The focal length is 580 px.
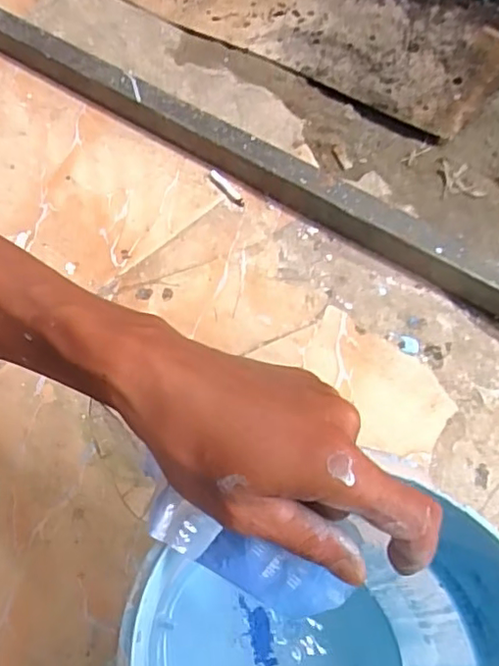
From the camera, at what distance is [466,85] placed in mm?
776

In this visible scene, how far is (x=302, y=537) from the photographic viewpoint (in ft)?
0.827

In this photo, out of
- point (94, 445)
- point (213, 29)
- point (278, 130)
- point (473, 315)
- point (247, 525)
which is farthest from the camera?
point (213, 29)

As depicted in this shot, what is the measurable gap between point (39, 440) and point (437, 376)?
0.378 metres

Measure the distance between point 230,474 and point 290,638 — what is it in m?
0.266

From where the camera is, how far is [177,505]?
0.899 ft

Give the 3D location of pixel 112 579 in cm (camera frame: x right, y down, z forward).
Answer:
(-11.7, 20.8, 45.1)

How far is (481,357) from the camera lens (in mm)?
604

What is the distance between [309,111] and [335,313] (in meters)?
0.287

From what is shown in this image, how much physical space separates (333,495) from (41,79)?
68.6 cm

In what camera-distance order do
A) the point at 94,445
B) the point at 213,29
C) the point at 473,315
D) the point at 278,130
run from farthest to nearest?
the point at 213,29, the point at 278,130, the point at 473,315, the point at 94,445

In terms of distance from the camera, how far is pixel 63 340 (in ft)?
0.830

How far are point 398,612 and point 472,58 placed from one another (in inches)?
25.86

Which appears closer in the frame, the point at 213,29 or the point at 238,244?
the point at 238,244

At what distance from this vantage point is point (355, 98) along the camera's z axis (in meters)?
0.756

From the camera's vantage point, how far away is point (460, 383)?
58.9cm

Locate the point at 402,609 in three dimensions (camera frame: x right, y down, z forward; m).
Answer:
(0.103, 0.201, 0.431)

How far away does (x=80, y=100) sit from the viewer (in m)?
0.708

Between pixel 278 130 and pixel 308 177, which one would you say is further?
pixel 278 130

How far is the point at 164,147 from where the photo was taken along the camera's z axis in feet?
2.232

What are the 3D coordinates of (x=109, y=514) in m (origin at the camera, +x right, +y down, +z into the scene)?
(-0.126, 0.161, 0.477)

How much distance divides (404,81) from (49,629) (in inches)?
28.29
